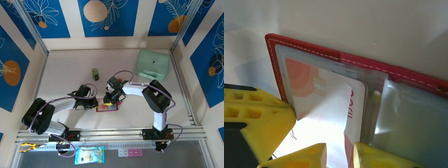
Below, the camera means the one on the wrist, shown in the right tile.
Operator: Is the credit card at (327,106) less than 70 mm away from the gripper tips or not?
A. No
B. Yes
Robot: B
